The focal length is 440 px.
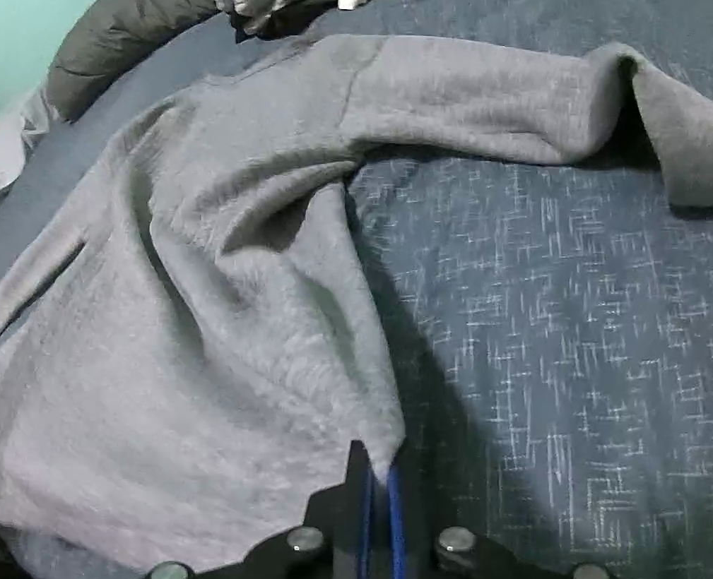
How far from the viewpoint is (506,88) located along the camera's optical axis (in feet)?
0.912

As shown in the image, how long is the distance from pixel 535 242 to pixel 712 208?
111mm

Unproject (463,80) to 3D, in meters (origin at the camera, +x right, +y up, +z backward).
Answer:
(0.081, 0.168, -0.307)

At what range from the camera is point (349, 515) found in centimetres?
8.4

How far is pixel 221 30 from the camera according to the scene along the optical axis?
75.1 cm

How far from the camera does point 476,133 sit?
0.284 m

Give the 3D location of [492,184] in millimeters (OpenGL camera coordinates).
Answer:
(84, 67, -256)

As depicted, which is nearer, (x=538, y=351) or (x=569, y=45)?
(x=538, y=351)

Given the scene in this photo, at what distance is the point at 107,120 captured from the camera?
0.764m

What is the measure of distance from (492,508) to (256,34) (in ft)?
2.390

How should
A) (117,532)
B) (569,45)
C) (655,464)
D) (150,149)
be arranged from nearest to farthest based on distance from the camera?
1. (655,464)
2. (117,532)
3. (569,45)
4. (150,149)

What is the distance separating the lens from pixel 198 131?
18.14 inches

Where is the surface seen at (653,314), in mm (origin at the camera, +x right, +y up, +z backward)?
(140, -8, -169)

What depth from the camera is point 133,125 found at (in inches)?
19.75

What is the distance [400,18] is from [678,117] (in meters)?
0.396

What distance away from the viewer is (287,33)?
22.32 inches

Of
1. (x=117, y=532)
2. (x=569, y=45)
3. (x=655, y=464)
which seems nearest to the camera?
(x=655, y=464)

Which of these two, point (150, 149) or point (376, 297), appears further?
point (150, 149)

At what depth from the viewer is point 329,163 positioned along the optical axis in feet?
1.047

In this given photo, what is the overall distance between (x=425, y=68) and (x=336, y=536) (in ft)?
1.163

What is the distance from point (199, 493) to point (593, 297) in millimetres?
224

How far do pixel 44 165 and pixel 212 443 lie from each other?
41.93 inches

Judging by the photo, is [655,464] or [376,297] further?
[376,297]
